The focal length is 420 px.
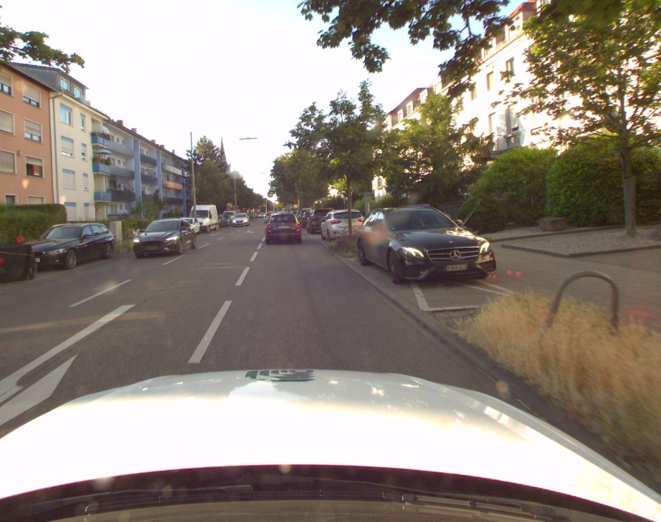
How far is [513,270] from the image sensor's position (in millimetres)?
9357

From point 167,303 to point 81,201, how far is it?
3614 centimetres

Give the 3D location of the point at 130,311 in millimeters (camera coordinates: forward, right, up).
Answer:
(6436, -3226, -807)

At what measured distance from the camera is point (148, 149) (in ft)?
194

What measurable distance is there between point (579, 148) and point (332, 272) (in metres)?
8.83

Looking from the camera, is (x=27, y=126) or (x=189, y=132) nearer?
(x=27, y=126)

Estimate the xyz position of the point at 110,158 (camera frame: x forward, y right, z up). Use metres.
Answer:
(45.35, -26.15, 11.86)

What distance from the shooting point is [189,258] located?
14.1 meters

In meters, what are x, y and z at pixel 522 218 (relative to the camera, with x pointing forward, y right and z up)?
(18.74, 7.89, 1.86)

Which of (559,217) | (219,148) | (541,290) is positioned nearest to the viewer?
(541,290)

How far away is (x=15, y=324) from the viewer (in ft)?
19.5

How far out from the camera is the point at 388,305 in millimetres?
6858

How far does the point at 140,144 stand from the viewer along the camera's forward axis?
55263 millimetres

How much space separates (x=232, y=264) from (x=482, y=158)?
19696 millimetres

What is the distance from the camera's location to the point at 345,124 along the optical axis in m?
15.2

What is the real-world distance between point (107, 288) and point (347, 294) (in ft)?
17.5

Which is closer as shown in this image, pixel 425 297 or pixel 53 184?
pixel 425 297

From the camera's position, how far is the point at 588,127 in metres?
11.0

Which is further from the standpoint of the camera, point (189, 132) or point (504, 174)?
point (189, 132)

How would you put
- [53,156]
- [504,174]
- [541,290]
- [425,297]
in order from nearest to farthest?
[541,290]
[425,297]
[504,174]
[53,156]

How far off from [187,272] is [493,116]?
25148 mm

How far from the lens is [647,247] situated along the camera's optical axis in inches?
446

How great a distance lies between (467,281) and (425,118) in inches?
776
